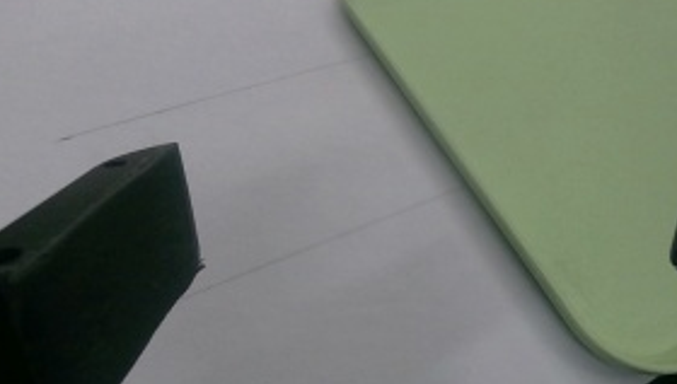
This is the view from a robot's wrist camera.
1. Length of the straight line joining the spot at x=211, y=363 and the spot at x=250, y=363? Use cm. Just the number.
1.4
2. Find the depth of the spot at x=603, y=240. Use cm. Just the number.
21.8
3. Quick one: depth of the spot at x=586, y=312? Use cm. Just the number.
20.2
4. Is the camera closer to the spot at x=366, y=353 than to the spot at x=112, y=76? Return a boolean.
true
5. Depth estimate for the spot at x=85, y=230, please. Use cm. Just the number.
7.0
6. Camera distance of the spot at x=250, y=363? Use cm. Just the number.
19.2
